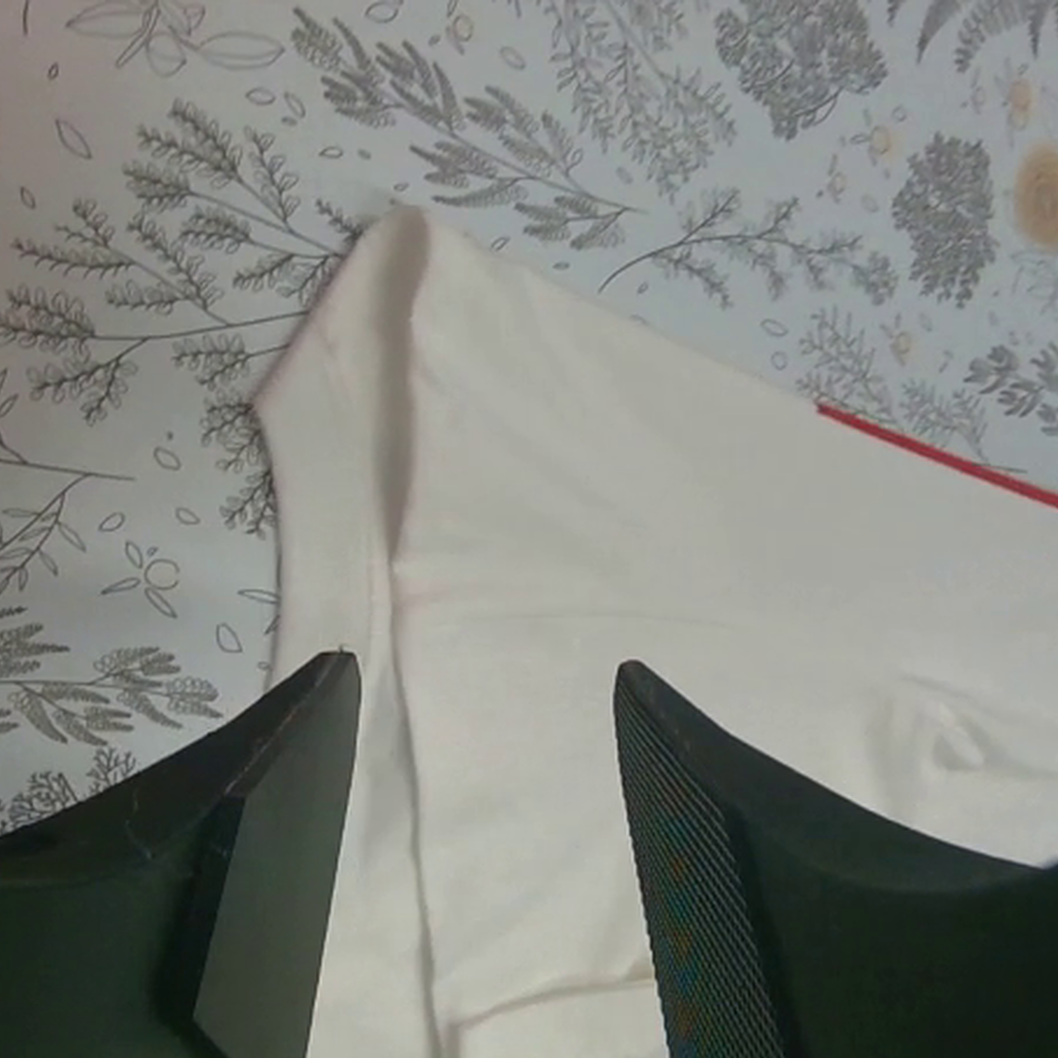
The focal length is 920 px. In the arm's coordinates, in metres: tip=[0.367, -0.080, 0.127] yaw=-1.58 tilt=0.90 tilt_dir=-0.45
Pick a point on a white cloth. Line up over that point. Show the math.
White cloth: pixel (534, 495)
Spot straight below the gripper: (290, 601)
Gap right in the image ~ 0.074 m
Gap up in the image ~ 0.028 m
Image right, in the arm's axes = (cos(yaw), sin(yaw)) = (cos(-1.58), sin(-1.58)) = (-0.009, -1.000)
Image up, in the arm's axes = (-sin(yaw), cos(yaw)) = (1.000, -0.009)
Move = gap right * image right + gap up * image up = 0.074 * (-0.009, -1.000) + 0.028 * (1.000, -0.009) = (0.027, -0.074) m
Goal = tip + move = (0.367, -0.080) + (0.027, -0.074) = (0.394, -0.154) m
Length of the move = sqrt(0.027**2 + (-0.074)**2) = 0.079 m
Lined up already (within 0.02 m)? 0.079 >= 0.02, so no
